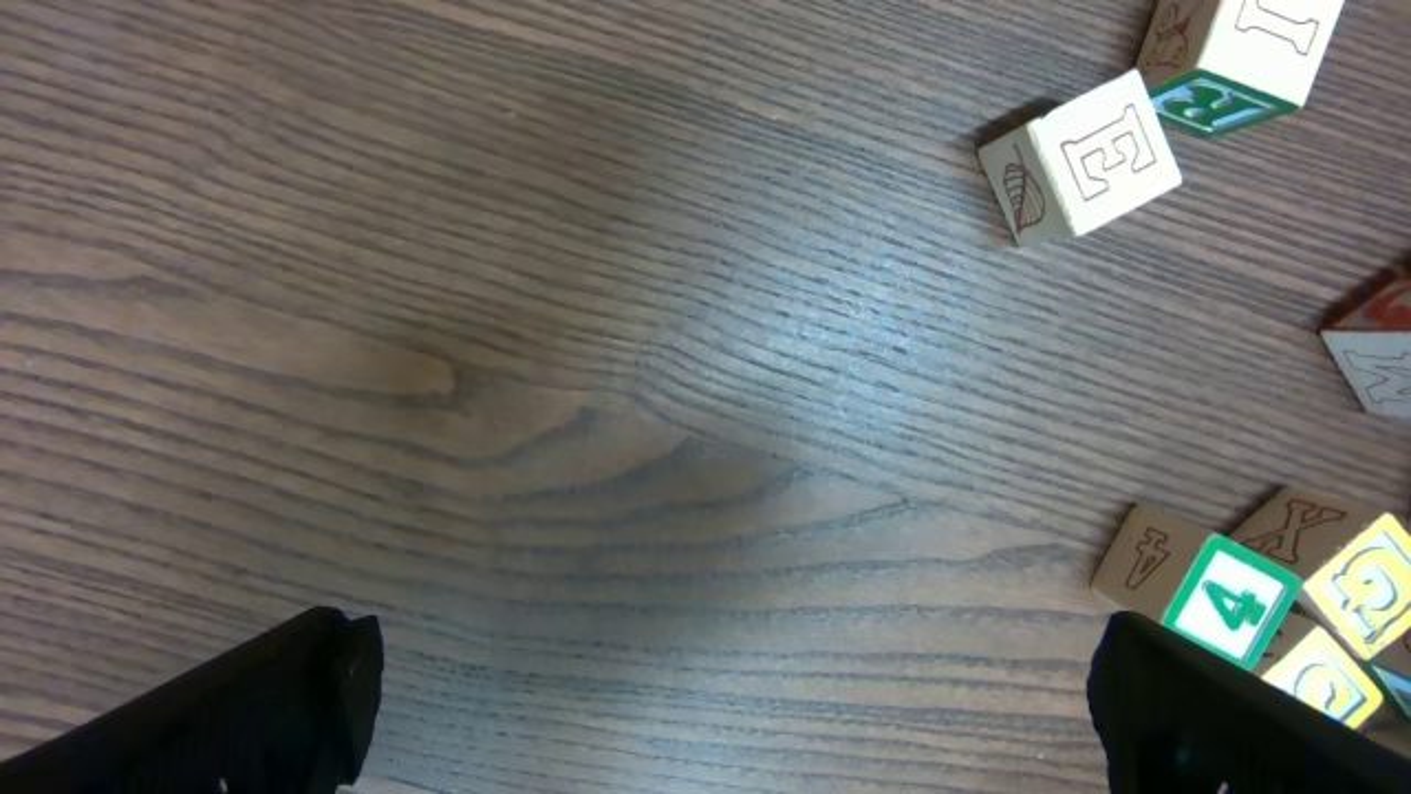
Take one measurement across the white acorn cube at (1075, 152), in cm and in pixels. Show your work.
Real size ~ 3.0 cm
Edge pixels: (1055, 111), (1110, 222)
Size in the image = sqrt((1110 - 1055)**2 + (222 - 111)**2) = 124 px
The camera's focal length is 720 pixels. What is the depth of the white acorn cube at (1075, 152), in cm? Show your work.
Distance = focal length * real size / size in the image = 720 * 3.0 / 124 = 17.4 cm
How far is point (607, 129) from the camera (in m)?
0.19
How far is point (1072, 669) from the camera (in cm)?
21.6
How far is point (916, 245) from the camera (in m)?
0.20
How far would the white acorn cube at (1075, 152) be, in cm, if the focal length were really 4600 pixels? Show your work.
Distance = focal length * real size / size in the image = 4600 * 3.0 / 124 = 111.3 cm
